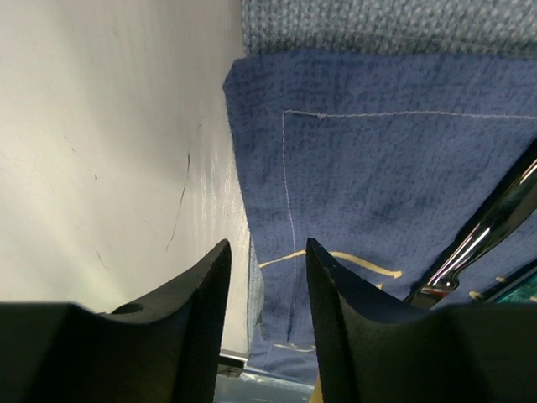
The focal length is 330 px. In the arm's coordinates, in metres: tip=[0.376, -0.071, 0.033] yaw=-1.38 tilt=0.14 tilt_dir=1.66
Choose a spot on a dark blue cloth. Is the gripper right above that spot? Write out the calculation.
Dark blue cloth: pixel (370, 155)
Where the gripper would land: (272, 212)
Error right in the picture ≈ 0.038 m
Error up in the picture ≈ 0.042 m
Picture right, in the arm's axes = (cos(yaw), sin(yaw)) = (cos(-1.38), sin(-1.38)) = (0.190, -0.982)
Picture up, in the arm's axes = (-sin(yaw), cos(yaw)) = (0.982, 0.190)
Move = error right * picture right + error up * picture up = 0.038 * (0.190, -0.982) + 0.042 * (0.982, 0.190) = (0.048, -0.029) m
New position = tip + move = (0.376, -0.071) + (0.048, -0.029) = (0.424, -0.100) m
Distance to move = sqrt(0.048^2 + (-0.029)^2) = 0.056 m
Lined up (within 0.02 m)? 0.056 >= 0.02, so no
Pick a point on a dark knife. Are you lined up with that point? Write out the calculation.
Dark knife: pixel (509, 205)
Where the gripper would land: (272, 212)
Error right in the picture ≈ 0.097 m
Error up in the picture ≈ 0.025 m
Picture right, in the arm's axes = (cos(yaw), sin(yaw)) = (cos(-1.38), sin(-1.38)) = (0.190, -0.982)
Picture up, in the arm's axes = (-sin(yaw), cos(yaw)) = (0.982, 0.190)
Move = error right * picture right + error up * picture up = 0.097 * (0.190, -0.982) + 0.025 * (0.982, 0.190) = (0.043, -0.091) m
New position = tip + move = (0.376, -0.071) + (0.043, -0.091) = (0.419, -0.162) m
Distance to move = sqrt(0.043^2 + (-0.091)^2) = 0.101 m
Lined up (within 0.02 m)? 0.101 >= 0.02, so no
